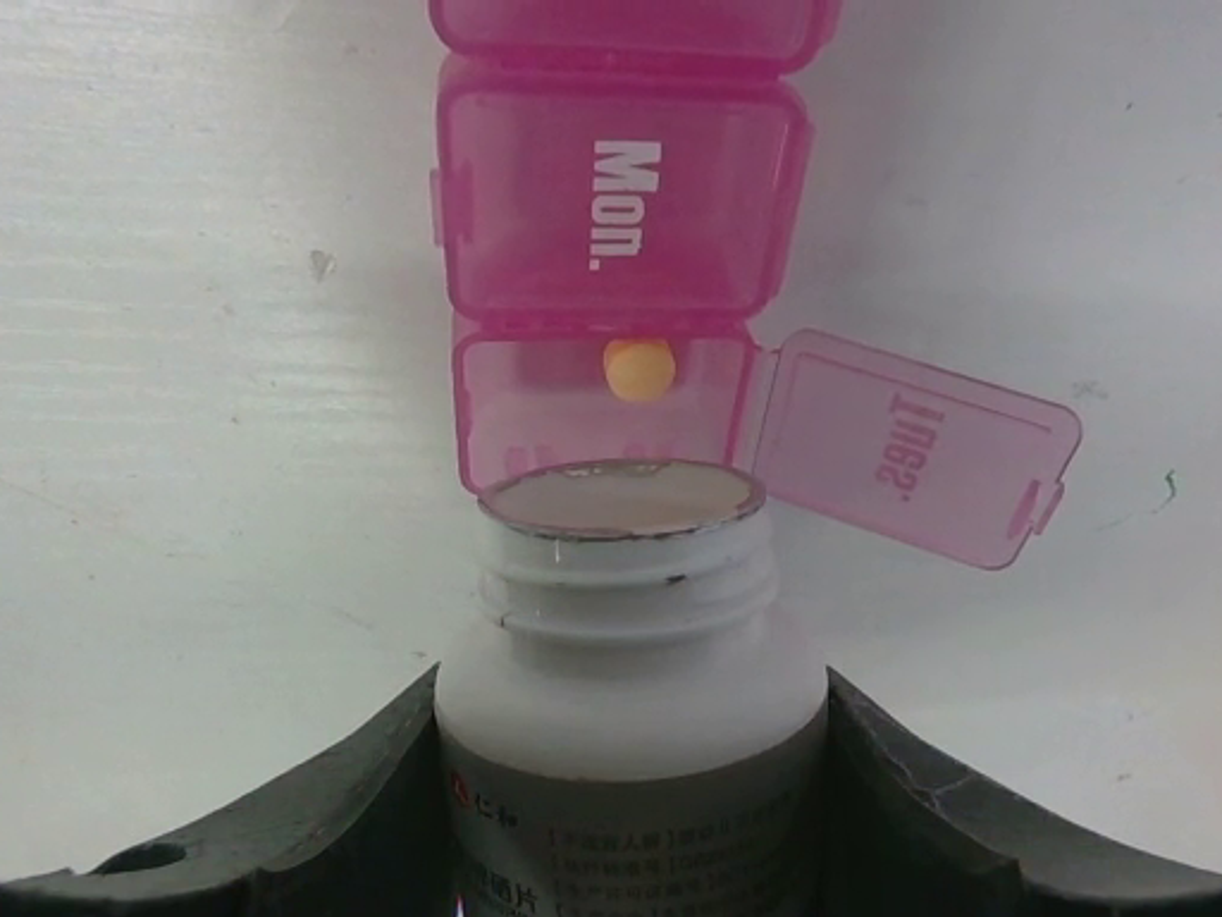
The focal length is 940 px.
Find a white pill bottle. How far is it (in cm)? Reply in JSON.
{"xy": [633, 703], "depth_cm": 9.8}
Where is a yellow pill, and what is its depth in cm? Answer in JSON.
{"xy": [638, 364], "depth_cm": 11.5}
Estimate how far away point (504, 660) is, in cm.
10.3
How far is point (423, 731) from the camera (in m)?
0.11
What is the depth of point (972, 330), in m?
0.14
